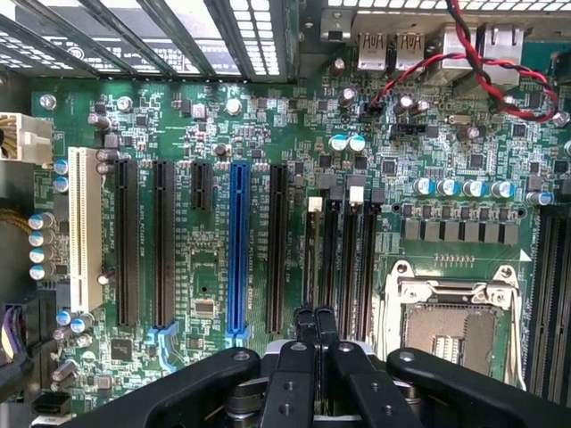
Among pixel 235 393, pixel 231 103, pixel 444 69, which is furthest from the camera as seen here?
pixel 231 103

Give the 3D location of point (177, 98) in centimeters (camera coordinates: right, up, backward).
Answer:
(-5.7, 6.4, -18.6)

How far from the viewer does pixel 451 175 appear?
0.607ft

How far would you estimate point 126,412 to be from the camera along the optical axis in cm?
7.5

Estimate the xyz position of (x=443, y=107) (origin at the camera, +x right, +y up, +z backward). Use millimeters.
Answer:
(83, 58, -182)

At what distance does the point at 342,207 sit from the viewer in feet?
0.614

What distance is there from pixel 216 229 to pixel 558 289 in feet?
0.614

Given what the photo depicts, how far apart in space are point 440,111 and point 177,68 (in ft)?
0.446

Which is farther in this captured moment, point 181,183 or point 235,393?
point 181,183

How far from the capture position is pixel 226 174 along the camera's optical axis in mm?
189

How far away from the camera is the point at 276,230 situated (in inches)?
7.18

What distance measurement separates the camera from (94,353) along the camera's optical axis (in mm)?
200

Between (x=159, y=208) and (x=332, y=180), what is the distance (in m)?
0.090

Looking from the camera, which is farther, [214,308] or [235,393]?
[214,308]

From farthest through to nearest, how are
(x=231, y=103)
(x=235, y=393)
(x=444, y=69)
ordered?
1. (x=231, y=103)
2. (x=444, y=69)
3. (x=235, y=393)

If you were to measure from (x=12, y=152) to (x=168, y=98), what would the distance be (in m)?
0.077

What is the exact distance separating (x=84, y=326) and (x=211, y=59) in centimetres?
15.6

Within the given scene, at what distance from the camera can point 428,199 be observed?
0.612ft

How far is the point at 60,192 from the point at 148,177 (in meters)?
0.049

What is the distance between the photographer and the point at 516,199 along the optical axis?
185 mm

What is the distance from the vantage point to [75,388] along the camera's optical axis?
0.202 metres

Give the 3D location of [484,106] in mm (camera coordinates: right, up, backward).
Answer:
(104, 58, -181)

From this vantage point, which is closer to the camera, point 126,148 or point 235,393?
point 235,393
